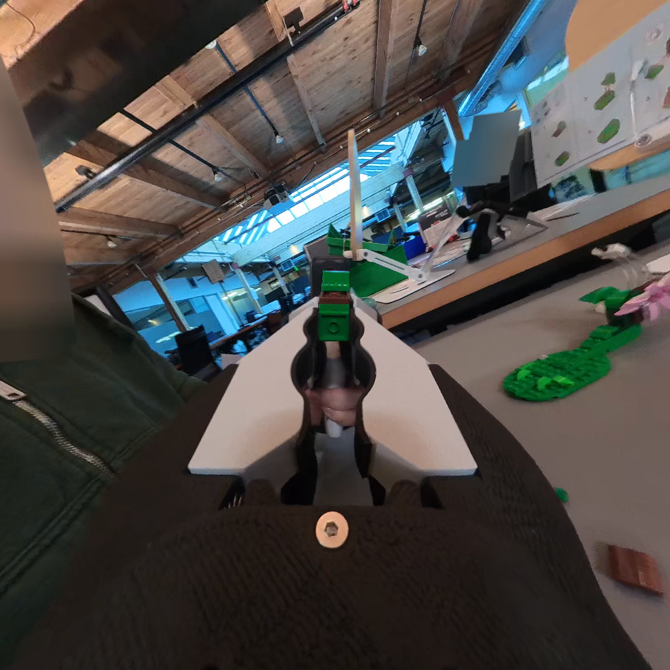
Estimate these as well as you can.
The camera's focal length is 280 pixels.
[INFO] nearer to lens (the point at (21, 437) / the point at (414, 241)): point at (21, 437)
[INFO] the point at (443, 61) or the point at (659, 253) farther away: point at (443, 61)
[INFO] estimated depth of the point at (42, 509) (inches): 6.1
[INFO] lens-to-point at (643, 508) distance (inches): 6.1
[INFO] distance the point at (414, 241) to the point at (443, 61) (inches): 211.3
